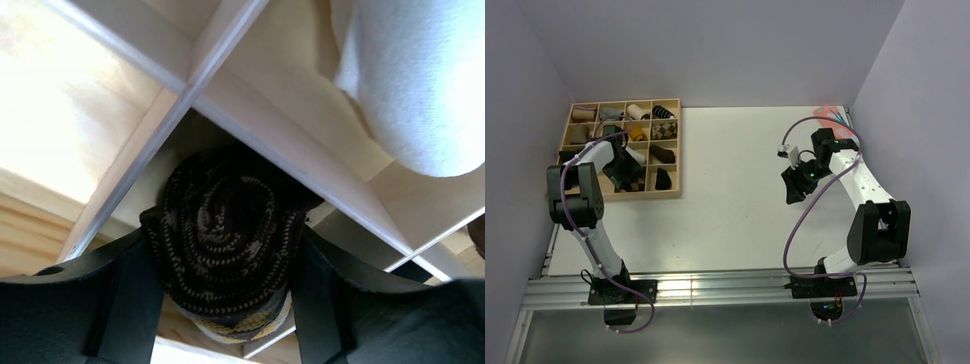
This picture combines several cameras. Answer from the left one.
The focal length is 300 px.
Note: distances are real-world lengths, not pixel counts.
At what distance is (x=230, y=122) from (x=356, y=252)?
0.099m

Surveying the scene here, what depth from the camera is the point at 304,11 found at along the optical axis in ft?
0.346

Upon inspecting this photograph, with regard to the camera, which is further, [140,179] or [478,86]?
[140,179]

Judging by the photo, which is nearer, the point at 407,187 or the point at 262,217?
the point at 262,217

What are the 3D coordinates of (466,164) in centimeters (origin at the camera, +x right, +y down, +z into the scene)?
(7.6, -0.7, 9.8)

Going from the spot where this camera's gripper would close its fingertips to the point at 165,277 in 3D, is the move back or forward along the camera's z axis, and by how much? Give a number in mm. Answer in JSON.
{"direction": "back", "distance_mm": 44}

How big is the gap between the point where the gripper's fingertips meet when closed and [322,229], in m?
0.055

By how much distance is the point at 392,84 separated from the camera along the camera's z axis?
7.8cm

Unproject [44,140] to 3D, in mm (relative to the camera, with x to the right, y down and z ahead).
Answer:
(-85, -19, 126)

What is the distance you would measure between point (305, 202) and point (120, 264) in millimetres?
63

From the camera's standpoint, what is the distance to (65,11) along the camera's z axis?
0.061 meters

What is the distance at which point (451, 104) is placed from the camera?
7.5 centimetres

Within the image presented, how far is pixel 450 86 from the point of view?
0.070 m

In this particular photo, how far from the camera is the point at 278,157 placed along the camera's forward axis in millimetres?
88

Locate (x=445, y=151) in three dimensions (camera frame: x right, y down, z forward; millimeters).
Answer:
(65, -10, 93)

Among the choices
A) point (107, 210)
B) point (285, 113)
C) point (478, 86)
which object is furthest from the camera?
point (285, 113)

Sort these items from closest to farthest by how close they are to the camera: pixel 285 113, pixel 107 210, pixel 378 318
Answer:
pixel 378 318
pixel 107 210
pixel 285 113

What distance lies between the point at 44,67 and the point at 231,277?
102 millimetres

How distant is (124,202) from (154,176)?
23 millimetres

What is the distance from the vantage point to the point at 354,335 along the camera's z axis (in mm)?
60

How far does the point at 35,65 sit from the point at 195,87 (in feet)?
0.251

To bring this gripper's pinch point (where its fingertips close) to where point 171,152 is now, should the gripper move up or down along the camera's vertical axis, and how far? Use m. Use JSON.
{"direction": "up", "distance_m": 0.032}

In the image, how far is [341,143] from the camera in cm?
14.1

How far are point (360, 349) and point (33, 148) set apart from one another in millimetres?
142

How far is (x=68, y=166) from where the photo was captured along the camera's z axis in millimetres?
134

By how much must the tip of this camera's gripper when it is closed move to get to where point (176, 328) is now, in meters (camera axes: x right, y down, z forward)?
(-0.027, 0.057, 0.002)

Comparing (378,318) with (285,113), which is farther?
(285,113)
